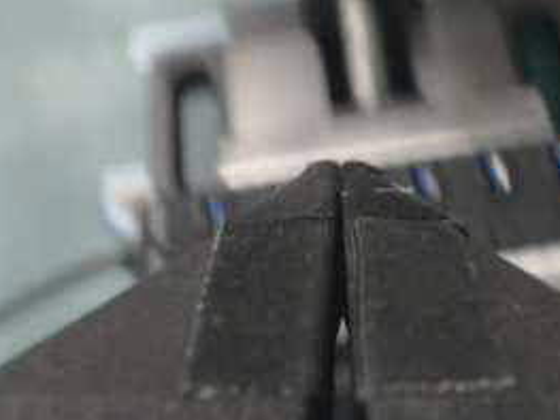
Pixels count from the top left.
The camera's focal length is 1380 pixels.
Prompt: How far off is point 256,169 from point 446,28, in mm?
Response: about 106 millimetres

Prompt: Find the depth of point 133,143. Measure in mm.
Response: about 498 millimetres

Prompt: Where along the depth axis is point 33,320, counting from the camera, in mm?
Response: about 452 millimetres

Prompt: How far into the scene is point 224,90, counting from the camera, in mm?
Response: about 483 millimetres

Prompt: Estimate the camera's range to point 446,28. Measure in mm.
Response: about 477 millimetres

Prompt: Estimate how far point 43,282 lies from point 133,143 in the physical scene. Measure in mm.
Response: about 65 millimetres

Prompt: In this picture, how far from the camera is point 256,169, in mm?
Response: about 411 millimetres

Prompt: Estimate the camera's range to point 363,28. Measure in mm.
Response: about 460 millimetres

